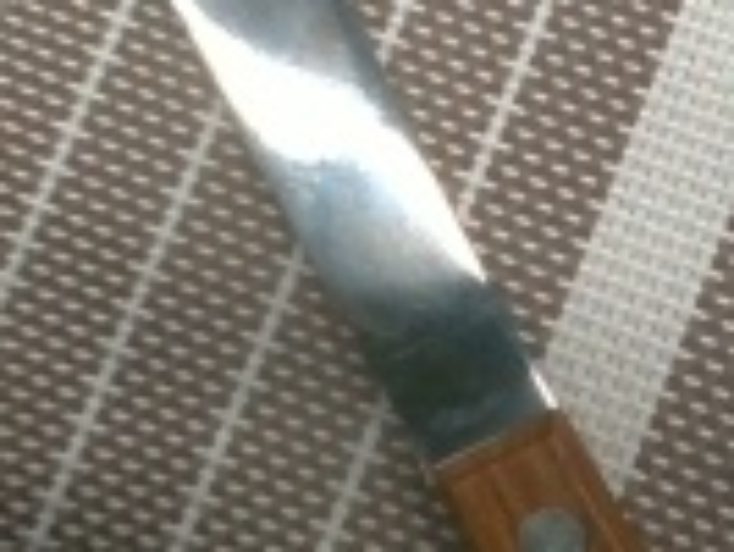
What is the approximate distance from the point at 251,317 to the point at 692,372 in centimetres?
4.1

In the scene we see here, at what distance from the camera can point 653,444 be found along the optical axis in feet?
0.366

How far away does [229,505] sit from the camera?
11.3 centimetres

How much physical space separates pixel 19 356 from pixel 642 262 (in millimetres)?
60

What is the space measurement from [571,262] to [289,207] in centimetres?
2.7

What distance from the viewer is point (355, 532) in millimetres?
113

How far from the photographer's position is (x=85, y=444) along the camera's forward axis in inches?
4.51

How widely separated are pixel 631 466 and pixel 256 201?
1.68 inches

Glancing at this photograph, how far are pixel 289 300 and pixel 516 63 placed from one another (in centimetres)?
3.1

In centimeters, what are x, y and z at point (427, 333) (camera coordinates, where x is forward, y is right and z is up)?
(11.2, 0.5, -0.5)

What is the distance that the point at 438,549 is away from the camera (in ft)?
0.367

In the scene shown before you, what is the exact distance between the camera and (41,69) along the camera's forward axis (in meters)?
0.117

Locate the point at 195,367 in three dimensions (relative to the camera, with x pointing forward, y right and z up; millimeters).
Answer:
(114, -16, -9)

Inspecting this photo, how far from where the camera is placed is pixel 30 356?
11.5 cm

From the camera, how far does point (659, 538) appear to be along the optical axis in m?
0.111

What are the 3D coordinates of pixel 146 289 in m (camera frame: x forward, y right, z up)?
(0.115, -0.021, -0.001)

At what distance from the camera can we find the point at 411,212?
113 millimetres
